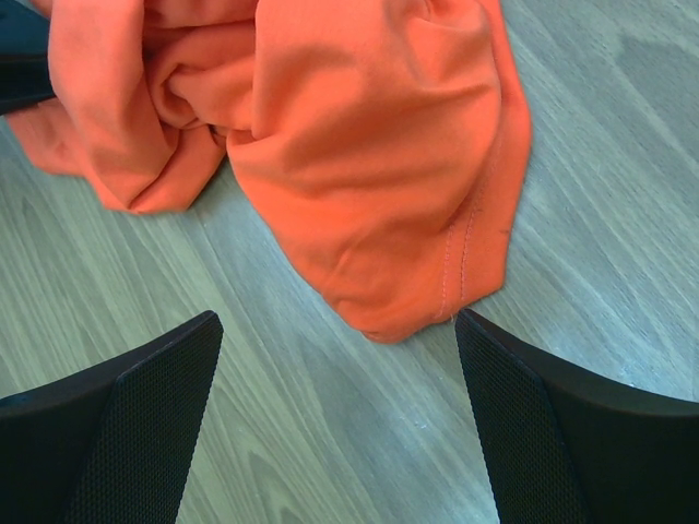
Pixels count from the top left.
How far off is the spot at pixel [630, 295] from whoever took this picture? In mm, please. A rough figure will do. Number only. 189
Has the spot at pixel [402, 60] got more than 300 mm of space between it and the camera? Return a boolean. False
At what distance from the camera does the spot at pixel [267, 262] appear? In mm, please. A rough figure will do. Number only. 251
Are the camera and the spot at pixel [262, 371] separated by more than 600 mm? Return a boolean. False
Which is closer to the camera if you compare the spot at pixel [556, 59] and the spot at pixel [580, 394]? spot at pixel [580, 394]
